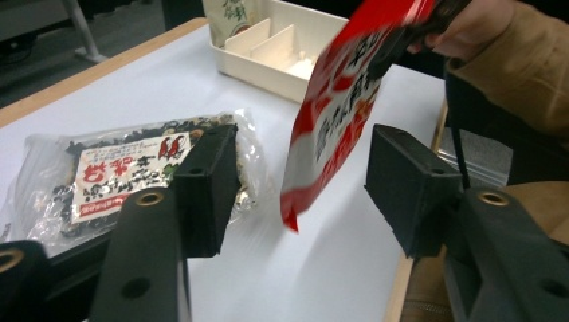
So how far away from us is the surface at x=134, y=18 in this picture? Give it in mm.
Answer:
2207 millimetres.
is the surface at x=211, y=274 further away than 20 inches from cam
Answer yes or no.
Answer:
No.
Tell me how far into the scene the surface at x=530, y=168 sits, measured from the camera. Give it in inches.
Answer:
16.3 inches.
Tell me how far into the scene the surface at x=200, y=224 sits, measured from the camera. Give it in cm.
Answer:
8.0 centimetres.
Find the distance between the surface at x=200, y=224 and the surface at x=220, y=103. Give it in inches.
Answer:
15.2 inches.
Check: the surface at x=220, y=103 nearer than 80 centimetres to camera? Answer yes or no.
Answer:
Yes.
